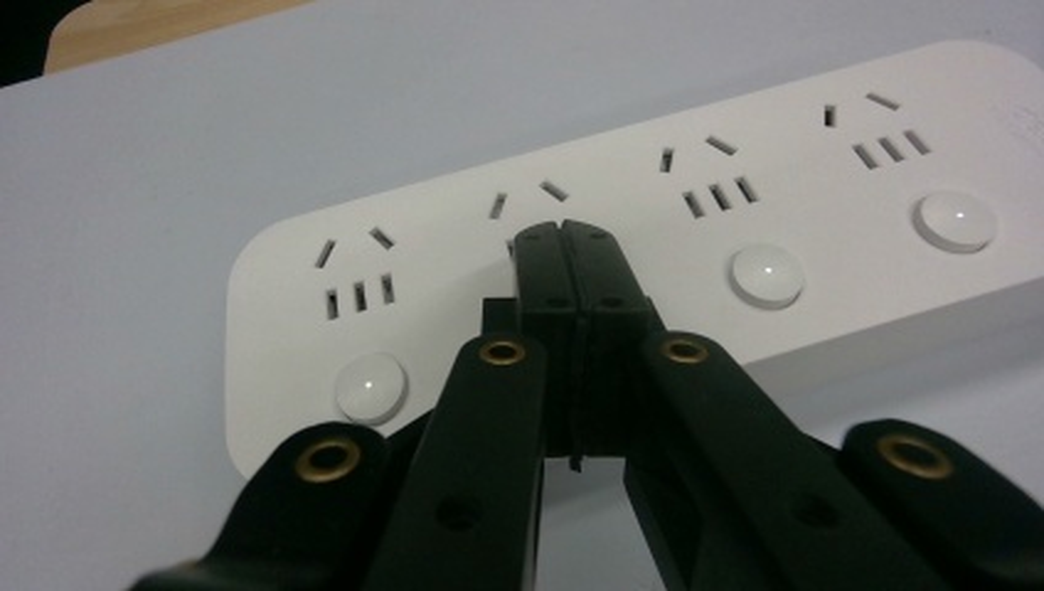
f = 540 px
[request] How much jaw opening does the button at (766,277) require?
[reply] Roughly 14 millimeters
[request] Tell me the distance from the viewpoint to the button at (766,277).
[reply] Roughly 109 millimeters
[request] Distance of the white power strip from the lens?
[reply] Roughly 118 millimeters
